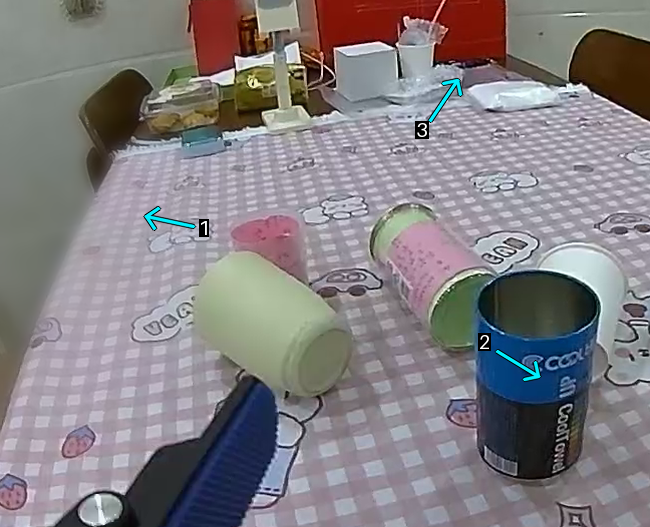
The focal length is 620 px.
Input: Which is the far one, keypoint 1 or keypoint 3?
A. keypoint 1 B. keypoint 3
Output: B
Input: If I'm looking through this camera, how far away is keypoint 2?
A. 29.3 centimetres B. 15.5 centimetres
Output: A
